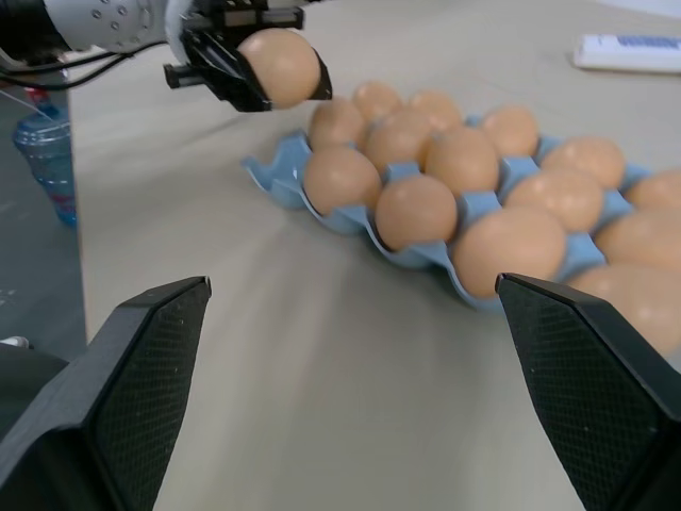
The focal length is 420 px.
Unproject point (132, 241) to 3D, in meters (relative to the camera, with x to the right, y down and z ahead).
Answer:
(-0.125, -0.007, 0.260)

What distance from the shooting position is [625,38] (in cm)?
44.1

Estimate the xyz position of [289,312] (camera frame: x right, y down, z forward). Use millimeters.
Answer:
(-22, 30, 212)

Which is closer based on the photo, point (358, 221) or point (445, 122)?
point (358, 221)

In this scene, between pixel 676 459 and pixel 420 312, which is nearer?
pixel 676 459

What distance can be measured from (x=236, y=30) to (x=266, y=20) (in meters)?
0.02

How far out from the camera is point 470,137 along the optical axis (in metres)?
0.23

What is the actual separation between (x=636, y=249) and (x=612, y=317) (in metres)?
0.14

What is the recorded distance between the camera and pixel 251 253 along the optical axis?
9.72 inches

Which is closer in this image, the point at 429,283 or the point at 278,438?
the point at 278,438

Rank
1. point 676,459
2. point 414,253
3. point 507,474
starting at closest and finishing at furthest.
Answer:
point 676,459 < point 507,474 < point 414,253

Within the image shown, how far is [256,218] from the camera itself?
27.2cm

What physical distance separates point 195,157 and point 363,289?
0.644ft

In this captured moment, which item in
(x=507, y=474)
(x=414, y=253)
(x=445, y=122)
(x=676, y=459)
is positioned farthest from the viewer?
(x=445, y=122)

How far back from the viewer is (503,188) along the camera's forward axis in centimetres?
23.0

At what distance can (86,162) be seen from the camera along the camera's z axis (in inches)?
13.21

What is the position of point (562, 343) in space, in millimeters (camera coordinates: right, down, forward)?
(42, 17, 76)

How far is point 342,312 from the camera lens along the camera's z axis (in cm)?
21.0

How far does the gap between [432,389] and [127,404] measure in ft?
0.46

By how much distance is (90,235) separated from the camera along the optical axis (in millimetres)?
263

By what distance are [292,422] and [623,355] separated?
5.21 inches

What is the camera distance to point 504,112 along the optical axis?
0.26 meters

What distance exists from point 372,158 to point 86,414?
0.22 meters
